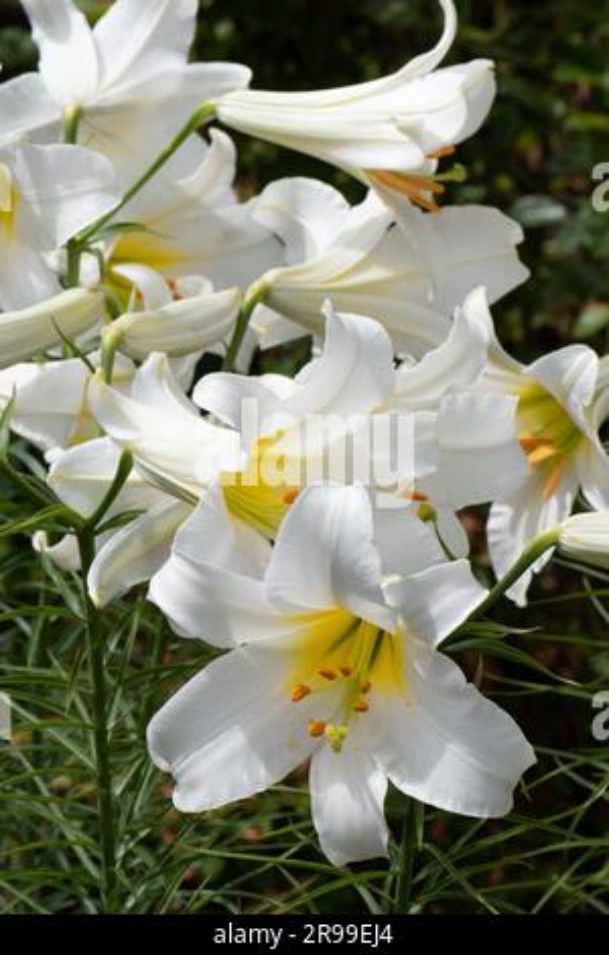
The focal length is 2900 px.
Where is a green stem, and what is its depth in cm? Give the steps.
Location: (98, 726)
Edge pixels: (86, 531), (110, 909)
Size in the image = √((110 - 86)² + (909 - 531)²) = 379 px
Real size ≈ 14.0 cm
Distance from the camera = focal length · real size / size in the image = 2900 · 14.0 / 379 = 107.1 cm
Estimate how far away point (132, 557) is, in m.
1.062
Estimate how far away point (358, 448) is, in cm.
101.8
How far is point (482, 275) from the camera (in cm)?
120.3
